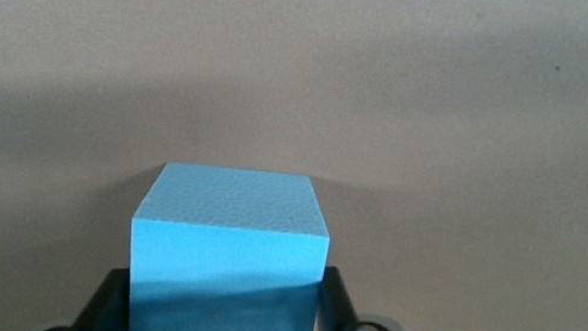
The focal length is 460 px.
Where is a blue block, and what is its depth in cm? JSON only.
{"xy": [230, 243], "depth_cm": 13.3}
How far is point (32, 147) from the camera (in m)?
0.184
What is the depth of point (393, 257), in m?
0.193
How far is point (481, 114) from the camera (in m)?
0.181
